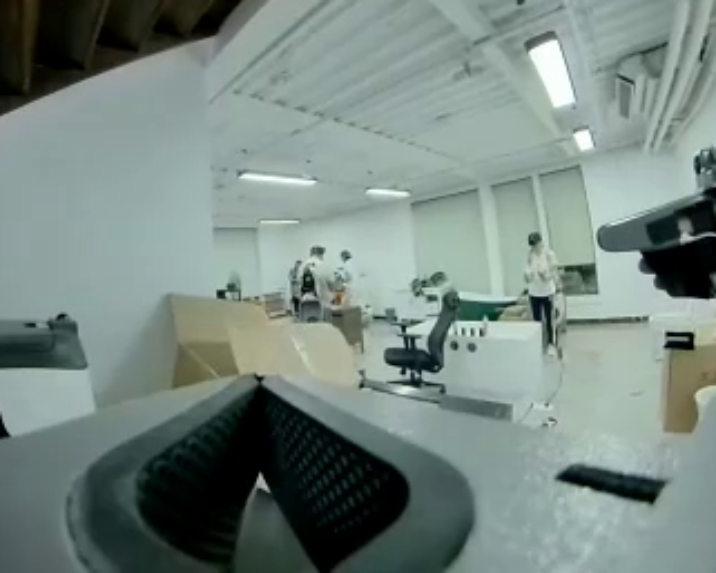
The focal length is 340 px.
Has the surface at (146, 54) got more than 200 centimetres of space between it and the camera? no
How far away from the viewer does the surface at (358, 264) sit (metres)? about 5.577 metres
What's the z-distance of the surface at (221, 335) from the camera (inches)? about 55.2 inches
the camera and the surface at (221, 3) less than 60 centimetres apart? no
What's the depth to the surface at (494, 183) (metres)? about 5.783 metres
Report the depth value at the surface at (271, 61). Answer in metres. about 1.830 metres
